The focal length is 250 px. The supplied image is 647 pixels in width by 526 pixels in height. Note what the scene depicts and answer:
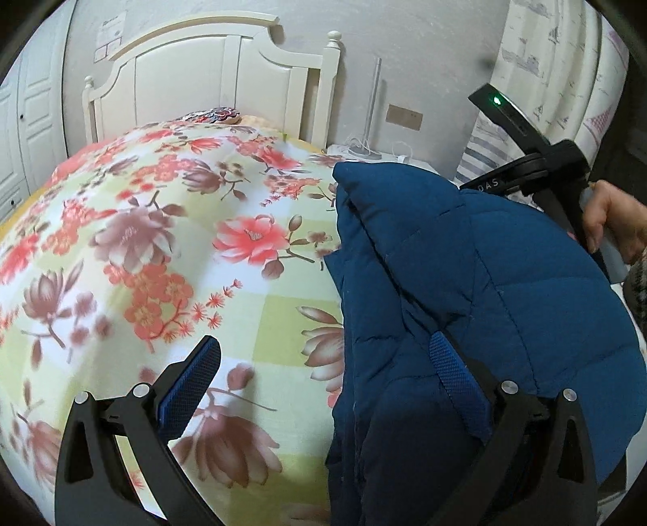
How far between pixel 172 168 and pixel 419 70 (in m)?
1.100

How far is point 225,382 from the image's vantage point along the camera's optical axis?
0.123 metres

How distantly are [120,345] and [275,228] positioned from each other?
0.174m

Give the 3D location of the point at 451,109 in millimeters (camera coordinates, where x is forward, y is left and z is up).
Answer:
(883, -593, 735)

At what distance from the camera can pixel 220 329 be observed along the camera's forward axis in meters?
0.148

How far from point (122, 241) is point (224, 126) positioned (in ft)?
1.036

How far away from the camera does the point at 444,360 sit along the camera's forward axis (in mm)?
93

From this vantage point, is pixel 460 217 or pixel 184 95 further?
pixel 184 95

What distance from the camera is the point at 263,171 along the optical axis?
32.4 cm

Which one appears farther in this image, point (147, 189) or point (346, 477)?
point (147, 189)

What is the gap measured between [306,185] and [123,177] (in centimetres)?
23.6

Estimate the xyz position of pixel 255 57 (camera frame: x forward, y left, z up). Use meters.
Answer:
(0.744, 0.295, 0.883)

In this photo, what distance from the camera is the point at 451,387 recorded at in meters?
0.082

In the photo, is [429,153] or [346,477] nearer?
[346,477]

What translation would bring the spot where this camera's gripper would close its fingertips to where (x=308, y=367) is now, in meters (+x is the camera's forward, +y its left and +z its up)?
(0.009, 0.010, -0.025)

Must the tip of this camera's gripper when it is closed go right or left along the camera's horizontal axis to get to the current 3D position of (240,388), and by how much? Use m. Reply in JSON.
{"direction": "left", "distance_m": 0.047}

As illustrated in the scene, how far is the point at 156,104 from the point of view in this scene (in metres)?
0.816

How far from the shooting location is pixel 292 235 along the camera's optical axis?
0.769 feet

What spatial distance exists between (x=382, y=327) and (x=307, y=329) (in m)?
0.054

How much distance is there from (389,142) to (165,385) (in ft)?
3.946

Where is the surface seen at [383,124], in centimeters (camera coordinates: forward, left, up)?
(97.9, -26.7, 64.6)

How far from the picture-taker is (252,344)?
0.476 ft

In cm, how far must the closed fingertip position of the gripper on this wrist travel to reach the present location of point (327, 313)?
4.2

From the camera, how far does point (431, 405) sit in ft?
0.288

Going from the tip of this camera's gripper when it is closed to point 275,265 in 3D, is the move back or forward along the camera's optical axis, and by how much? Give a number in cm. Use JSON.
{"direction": "forward", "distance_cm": 7.0}

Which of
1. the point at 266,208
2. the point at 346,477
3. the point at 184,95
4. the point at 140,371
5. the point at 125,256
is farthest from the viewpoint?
the point at 184,95

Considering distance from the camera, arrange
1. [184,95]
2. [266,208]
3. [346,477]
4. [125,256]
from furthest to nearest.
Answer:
[184,95] → [266,208] → [125,256] → [346,477]
